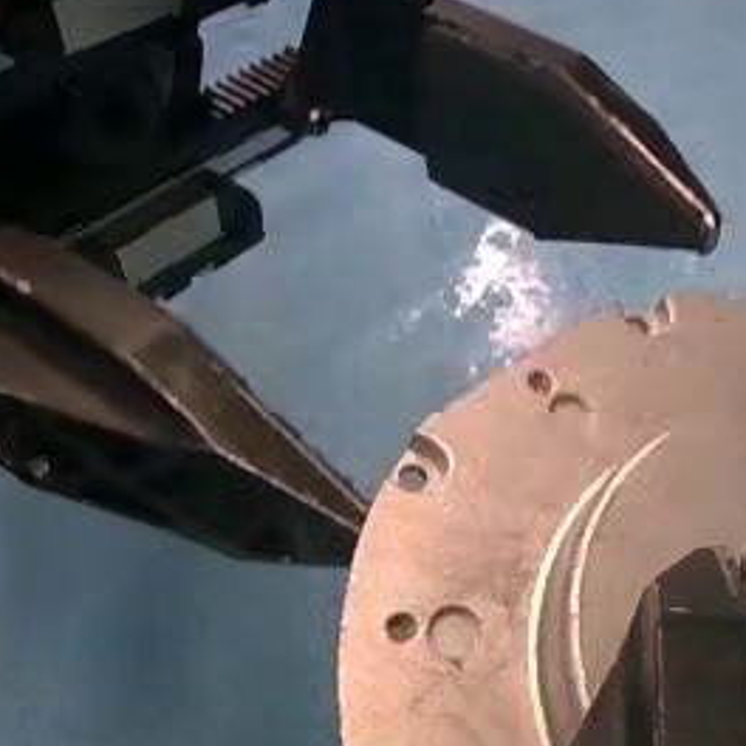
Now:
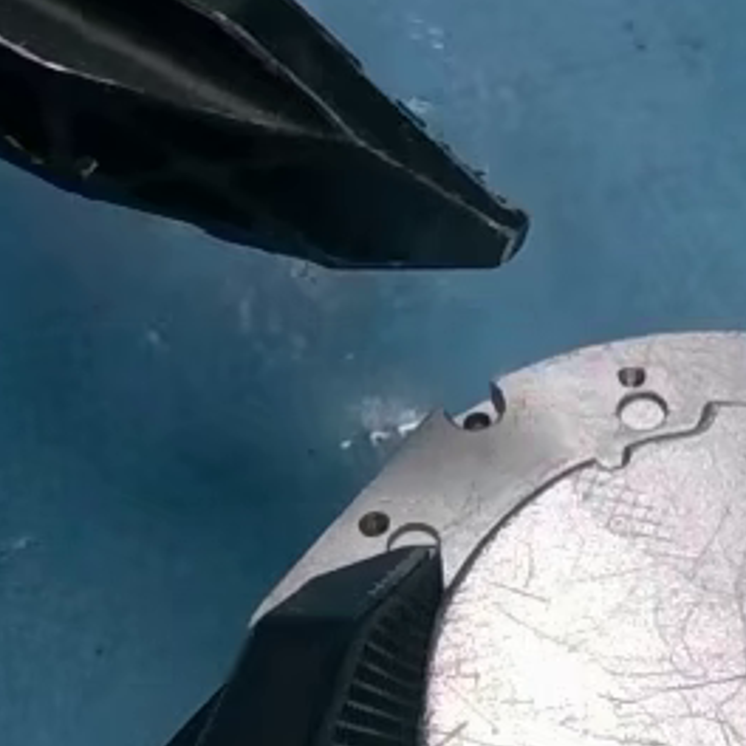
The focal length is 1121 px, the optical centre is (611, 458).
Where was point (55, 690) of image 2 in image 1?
out of view
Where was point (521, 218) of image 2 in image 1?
moved
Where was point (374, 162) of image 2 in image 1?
on the gripper
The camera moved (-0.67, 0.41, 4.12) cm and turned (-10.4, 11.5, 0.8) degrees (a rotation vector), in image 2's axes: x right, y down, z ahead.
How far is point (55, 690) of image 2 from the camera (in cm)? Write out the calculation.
Same point in image 1: out of view, so can't triangulate
Depth by eye ≈ 13.1 cm
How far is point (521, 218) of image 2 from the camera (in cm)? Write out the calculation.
Same point in image 1: it moved, so can't triangulate
Depth by eye ≈ 10.3 cm
